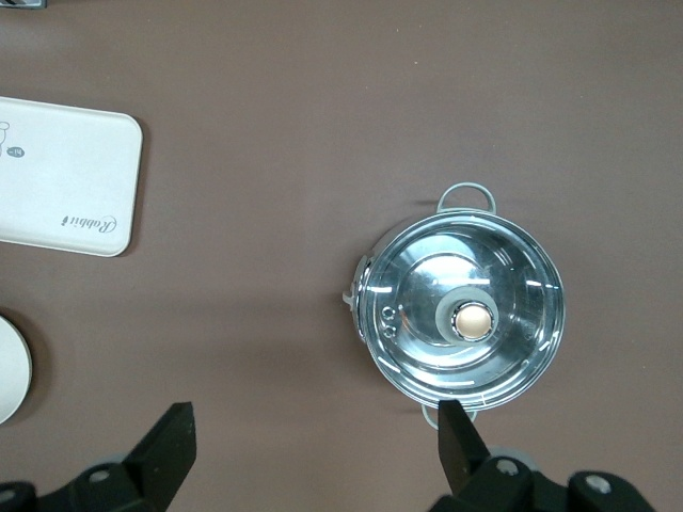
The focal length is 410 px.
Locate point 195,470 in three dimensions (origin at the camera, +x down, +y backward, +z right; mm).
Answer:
(339, -650, -236)

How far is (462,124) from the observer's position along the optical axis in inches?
23.98

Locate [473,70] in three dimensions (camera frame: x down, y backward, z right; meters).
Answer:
(-0.276, -0.605, 0.190)

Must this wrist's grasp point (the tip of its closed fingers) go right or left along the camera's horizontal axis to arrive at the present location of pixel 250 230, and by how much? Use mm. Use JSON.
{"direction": "left", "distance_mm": 132}

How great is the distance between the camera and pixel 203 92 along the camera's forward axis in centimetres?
62.4

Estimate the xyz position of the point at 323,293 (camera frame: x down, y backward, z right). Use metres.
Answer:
(0.055, -0.630, -0.031)

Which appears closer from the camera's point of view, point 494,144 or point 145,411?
point 494,144

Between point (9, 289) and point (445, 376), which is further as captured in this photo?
point (9, 289)

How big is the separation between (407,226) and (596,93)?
37.4cm

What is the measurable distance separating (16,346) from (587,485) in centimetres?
79.1

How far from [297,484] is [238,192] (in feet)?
1.525

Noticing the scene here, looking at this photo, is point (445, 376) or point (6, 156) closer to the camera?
point (445, 376)

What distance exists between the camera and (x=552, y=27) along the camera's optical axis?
0.597m

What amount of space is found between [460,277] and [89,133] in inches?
23.55

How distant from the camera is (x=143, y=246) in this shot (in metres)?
0.638

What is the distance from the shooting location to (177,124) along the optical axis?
0.628 metres

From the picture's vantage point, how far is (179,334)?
642mm

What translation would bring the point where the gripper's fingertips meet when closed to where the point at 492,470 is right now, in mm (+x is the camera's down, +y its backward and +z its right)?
(-6, 61, 48)

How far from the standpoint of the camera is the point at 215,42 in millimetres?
620

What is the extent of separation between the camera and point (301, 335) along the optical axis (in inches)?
24.96

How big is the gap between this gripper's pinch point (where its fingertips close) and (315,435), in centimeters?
52.4

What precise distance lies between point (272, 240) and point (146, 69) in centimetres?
32.5

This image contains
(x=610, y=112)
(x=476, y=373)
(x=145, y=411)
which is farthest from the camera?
(x=145, y=411)

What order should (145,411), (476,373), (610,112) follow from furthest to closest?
(145,411)
(610,112)
(476,373)

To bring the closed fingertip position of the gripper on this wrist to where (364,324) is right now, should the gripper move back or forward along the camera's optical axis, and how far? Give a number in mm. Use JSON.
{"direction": "forward", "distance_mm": 341}

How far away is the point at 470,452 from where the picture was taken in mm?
114

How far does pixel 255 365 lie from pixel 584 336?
50.0 cm
